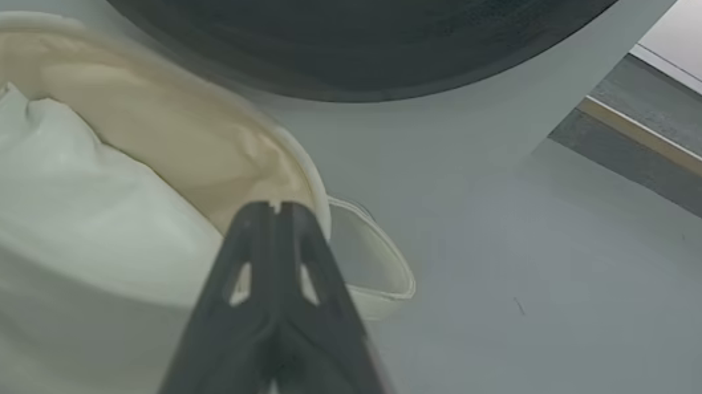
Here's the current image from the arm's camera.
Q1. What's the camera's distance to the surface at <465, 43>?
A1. Roughly 0.498 m.

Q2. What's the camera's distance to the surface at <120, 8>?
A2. Roughly 0.499 m.

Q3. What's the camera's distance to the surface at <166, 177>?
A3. Roughly 0.625 m.

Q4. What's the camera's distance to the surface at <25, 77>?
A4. Roughly 0.539 m.

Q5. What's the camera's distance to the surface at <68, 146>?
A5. Roughly 0.558 m.

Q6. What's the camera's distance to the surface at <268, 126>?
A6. Roughly 0.575 m.

